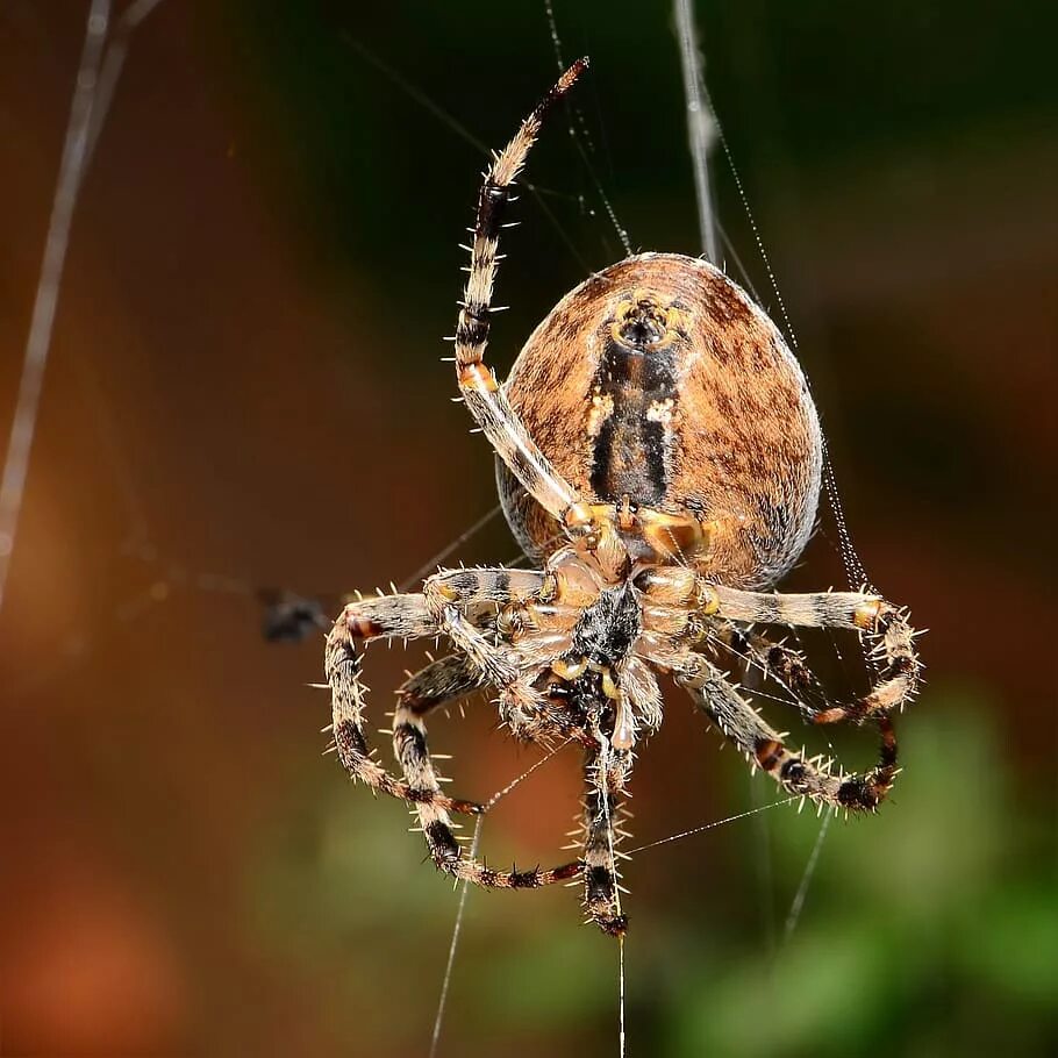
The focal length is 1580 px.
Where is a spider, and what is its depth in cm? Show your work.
Position in the image: (624, 548)
Opposite edges: (583, 59), (590, 917)
Size in pixels = √((590 - 583)² + (917 - 59)²) = 858 px
Actual size ≈ 3.2 cm
Depth = focal length · actual size / size in pixels = 1580 · 3.2 / 858 = 5.9 cm
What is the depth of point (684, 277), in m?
0.059
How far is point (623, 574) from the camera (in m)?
0.058
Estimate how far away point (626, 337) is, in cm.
5.8
